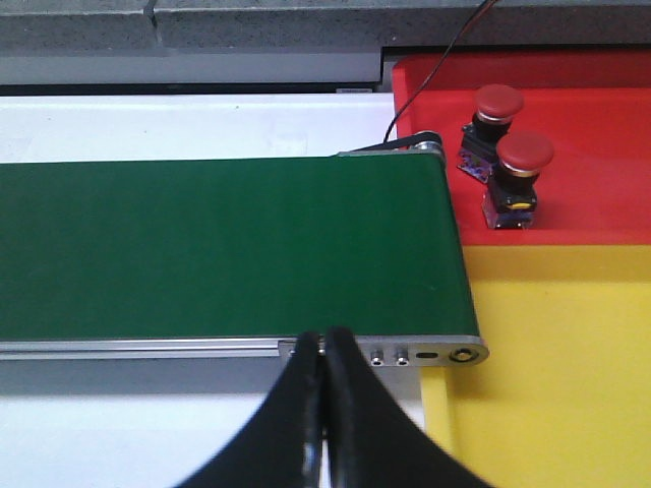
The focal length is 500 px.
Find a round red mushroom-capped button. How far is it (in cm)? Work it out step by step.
Pixel: (498, 101)
Opposite edges: (476, 101), (523, 101)
Apparent size = 523 - 476 = 47 px
Physical size ≈ 3.5 cm
Distance = focal length × physical size / apparent size = 500 × 3.5 / 47 = 37.2 cm
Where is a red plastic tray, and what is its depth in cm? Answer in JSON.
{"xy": [586, 97], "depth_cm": 51.5}
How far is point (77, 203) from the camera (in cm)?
34.9
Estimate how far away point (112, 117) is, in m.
0.533
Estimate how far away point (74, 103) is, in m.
0.553
